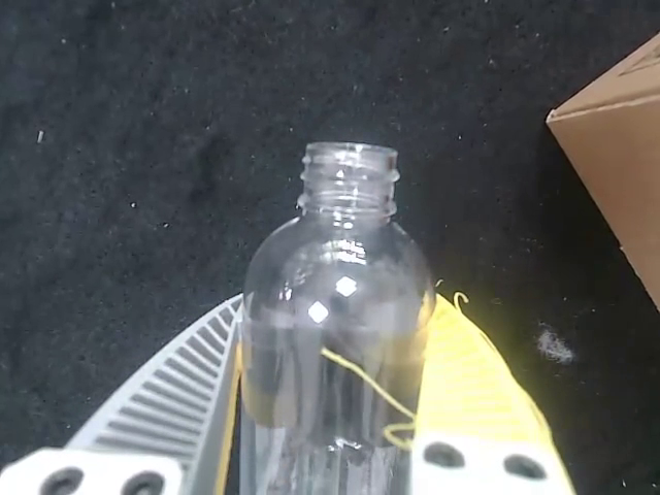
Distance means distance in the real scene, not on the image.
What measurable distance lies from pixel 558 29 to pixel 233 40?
3.91 inches

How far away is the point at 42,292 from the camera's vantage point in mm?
148

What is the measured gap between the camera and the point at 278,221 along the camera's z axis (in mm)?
148

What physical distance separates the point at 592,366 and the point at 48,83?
19.5 cm

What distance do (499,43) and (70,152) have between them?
135mm

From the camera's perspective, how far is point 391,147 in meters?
0.147

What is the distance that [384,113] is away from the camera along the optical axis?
146 mm

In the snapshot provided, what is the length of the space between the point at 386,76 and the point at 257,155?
46 millimetres

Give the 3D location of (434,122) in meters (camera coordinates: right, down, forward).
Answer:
(0.037, -0.037, 0.146)

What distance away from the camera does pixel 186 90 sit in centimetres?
14.2

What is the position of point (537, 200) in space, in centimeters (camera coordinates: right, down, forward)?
(7.1, -1.3, 15.0)

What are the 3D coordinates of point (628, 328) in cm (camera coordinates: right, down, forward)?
(10.4, 2.9, 15.7)

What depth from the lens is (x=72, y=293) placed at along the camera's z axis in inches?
5.83

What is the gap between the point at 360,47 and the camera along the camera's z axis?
0.143 meters

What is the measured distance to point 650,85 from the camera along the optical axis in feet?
0.340

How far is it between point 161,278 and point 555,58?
0.141m

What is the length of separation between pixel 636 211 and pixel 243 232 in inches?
4.43

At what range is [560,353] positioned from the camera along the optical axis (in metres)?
0.157
